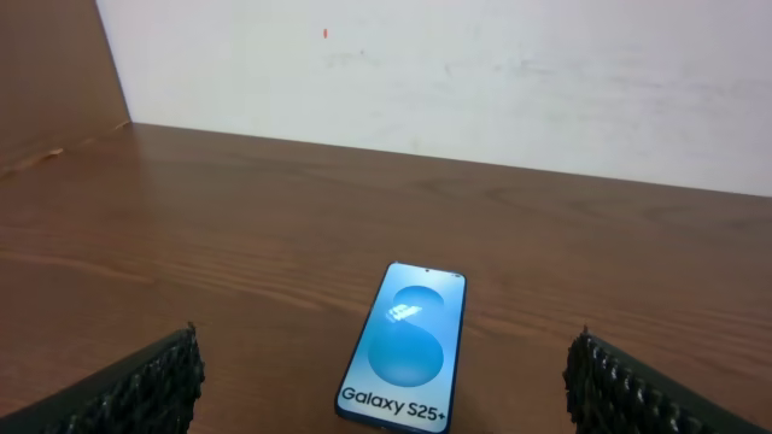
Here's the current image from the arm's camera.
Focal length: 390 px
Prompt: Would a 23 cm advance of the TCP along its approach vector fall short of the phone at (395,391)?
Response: No.

